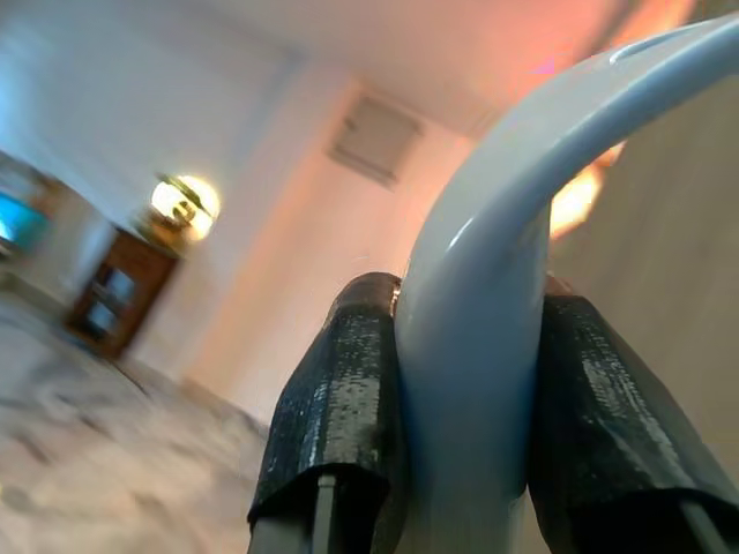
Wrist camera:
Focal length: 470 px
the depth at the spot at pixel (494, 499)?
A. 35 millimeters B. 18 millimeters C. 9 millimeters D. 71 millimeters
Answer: D. 71 millimeters
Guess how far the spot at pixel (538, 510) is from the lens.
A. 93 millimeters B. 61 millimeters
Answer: B. 61 millimeters
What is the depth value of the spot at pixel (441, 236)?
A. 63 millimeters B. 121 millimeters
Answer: A. 63 millimeters
